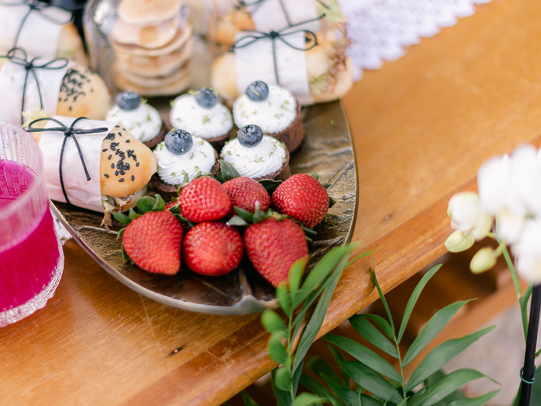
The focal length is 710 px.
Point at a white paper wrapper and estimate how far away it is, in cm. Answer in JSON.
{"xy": [74, 163], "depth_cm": 39.4}
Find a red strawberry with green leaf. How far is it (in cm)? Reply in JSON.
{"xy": [152, 236], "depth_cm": 35.5}
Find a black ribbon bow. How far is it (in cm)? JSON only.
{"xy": [29, 69], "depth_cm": 45.5}
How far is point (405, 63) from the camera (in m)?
0.524
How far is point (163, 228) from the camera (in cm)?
35.7
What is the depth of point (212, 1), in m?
0.538
